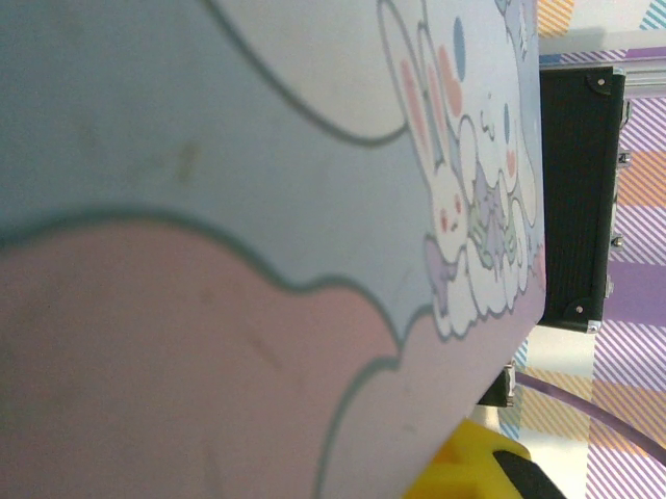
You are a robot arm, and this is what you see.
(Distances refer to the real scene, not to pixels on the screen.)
From the spot at pixel [542, 358] to the spot at pixel [580, 360] it is 1.9 in.
From the viewpoint of this photo, the spot at pixel [614, 341] is 22.8 in away.
Straight-line distance, the spot at pixel [561, 206] to the spot at pixel [614, 341]: 10.5 in.
The vector from the spot at pixel [538, 454] to the spot at pixel [592, 343] has a length of 7.0 in.
From the lens, the spot at pixel [592, 343] is about 23.2 in away.
In camera coordinates, the spot at pixel [649, 136] has a depth of 24.6 in.
In this image, the depth of the spot at pixel [580, 360] is roughly 23.2 in.
The distance between the lens and the spot at pixel [538, 454] is 22.9 in.
